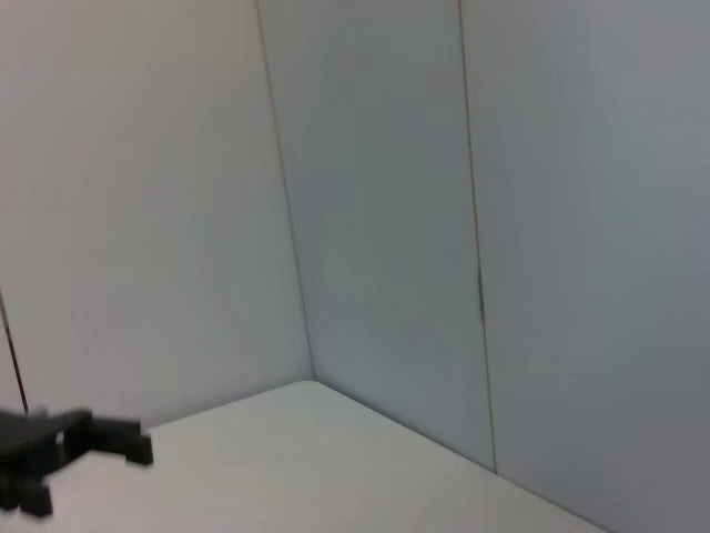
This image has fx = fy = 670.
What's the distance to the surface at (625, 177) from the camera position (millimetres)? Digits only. 475
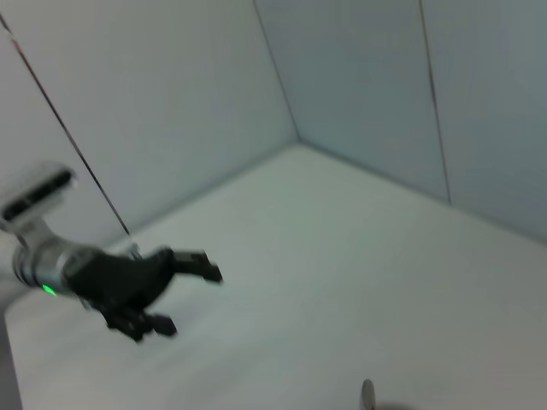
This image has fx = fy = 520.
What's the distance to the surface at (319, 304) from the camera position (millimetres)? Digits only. 626
